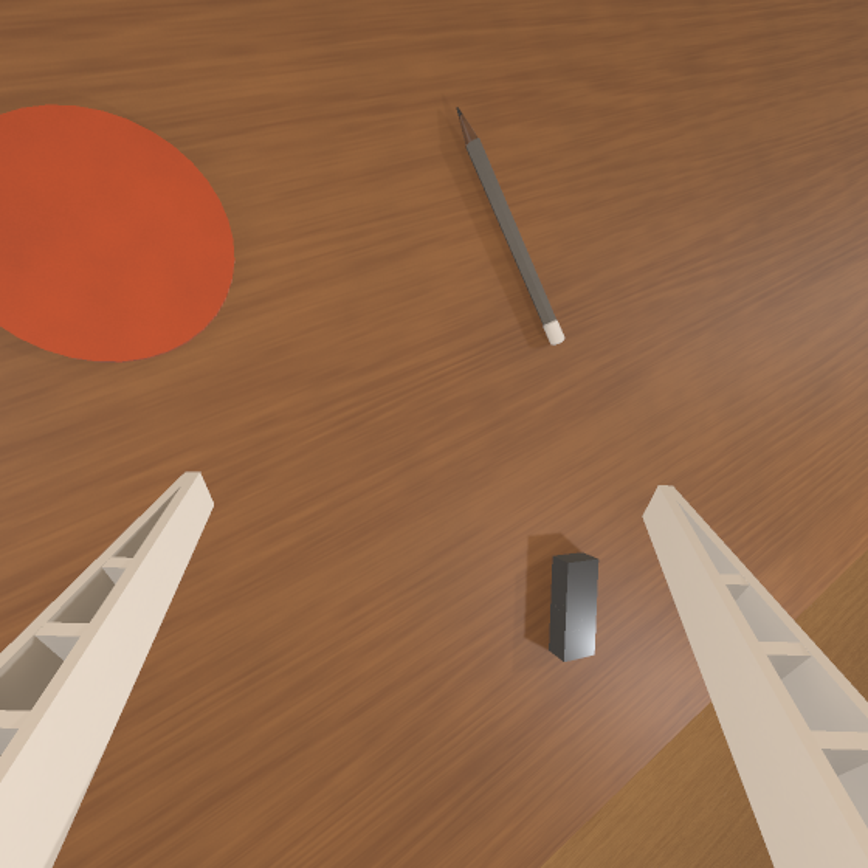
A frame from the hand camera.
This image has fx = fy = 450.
How much space is there between your fingertips and pixel 132,42? Roughly is fine. Don't use digits.
Twenty-three centimetres
How much space is there between your fingertips and the block? Roughly is fine. Don't use digits.
Twenty-one centimetres
How much space is there between your fingertips and the pencil? Roughly is fine. Don't use digits.
Twenty centimetres
How much space is there between your fingertips and the coaster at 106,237? Roughly is fine. Don't use digits.
Eighteen centimetres
How much space is there between your fingertips and pixel 329,651? Roughly is fine. Don't use digits.
Seventeen centimetres
How much space is there between your fingertips and pixel 619,679? Roughly is fine. Don't use digits.
Twenty-nine centimetres
